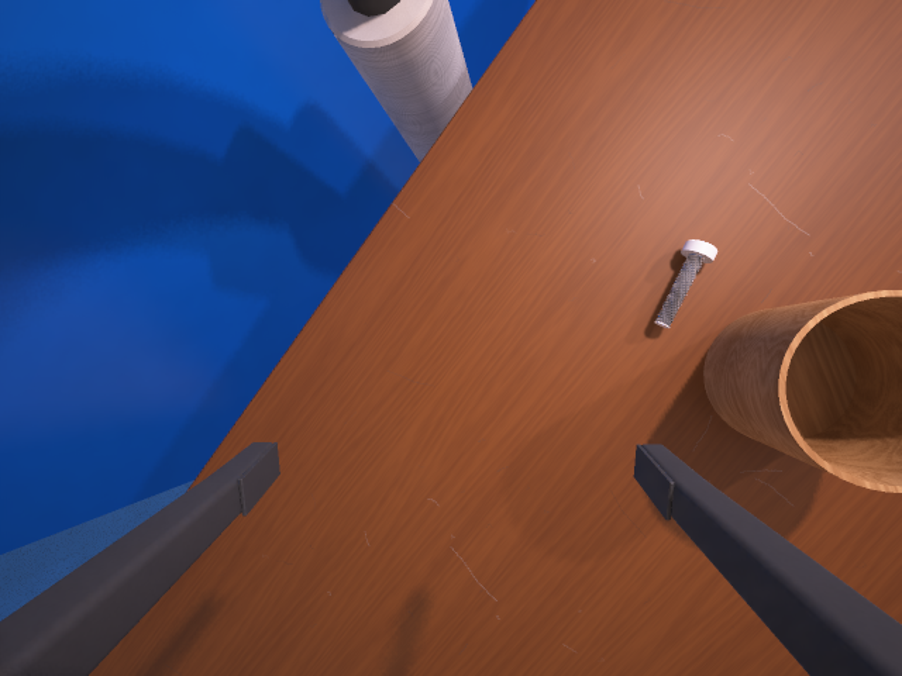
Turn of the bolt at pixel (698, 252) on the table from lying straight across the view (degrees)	64
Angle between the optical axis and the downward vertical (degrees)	12
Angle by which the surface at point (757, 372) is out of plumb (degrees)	0
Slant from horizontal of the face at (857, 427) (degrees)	90
